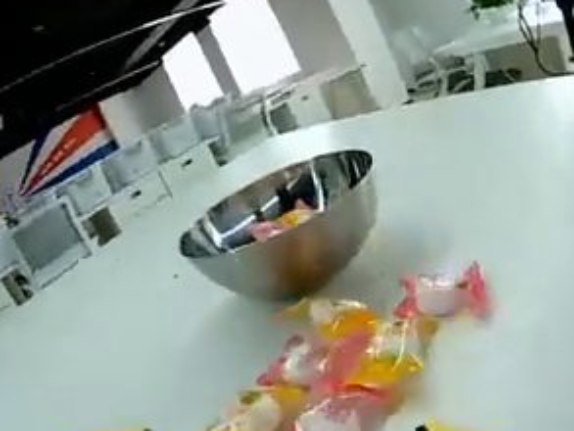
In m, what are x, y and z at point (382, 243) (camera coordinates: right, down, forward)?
(0.097, 0.028, 0.408)

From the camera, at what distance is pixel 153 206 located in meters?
2.46

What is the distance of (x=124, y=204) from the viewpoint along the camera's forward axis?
235.1 cm

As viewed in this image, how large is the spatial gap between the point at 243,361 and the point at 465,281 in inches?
7.35

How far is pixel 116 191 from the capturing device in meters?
2.39

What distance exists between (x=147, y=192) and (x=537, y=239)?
7.890 feet

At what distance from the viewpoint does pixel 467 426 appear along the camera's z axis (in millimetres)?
182

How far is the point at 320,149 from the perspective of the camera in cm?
91.3

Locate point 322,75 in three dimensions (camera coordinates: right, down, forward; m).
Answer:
(0.333, -1.320, 3.729)

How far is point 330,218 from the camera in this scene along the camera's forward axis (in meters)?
0.30

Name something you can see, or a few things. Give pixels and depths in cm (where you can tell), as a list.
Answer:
- steel bowl [275,224]
- white table [543,206]: 32.8 cm

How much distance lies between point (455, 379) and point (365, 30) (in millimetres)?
4546

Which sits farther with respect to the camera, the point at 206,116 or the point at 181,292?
the point at 206,116

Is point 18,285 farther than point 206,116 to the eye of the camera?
No

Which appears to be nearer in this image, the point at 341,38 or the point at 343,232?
the point at 343,232

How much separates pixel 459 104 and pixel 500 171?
0.40 metres

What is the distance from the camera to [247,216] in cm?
43.9

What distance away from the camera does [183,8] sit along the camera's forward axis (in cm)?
502.7
